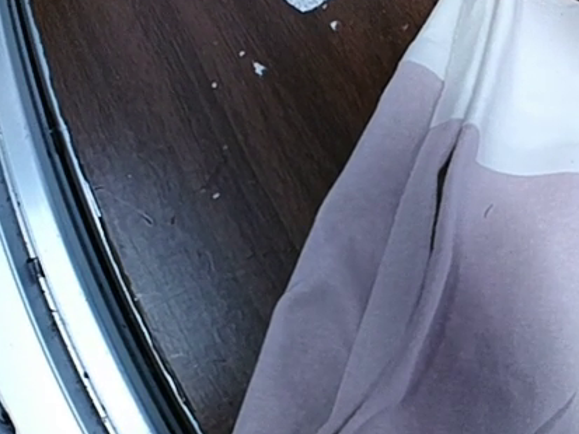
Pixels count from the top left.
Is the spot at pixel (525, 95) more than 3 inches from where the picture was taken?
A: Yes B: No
A

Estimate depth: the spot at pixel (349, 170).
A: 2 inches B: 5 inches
B

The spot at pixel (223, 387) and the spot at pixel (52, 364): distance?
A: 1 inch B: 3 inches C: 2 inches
C

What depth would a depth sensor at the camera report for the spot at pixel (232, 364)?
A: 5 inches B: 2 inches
A

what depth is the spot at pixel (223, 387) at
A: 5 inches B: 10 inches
A

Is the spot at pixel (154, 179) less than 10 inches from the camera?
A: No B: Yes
B

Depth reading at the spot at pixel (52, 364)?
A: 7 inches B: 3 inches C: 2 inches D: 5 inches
D

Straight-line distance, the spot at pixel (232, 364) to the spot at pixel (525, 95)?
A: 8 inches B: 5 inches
B

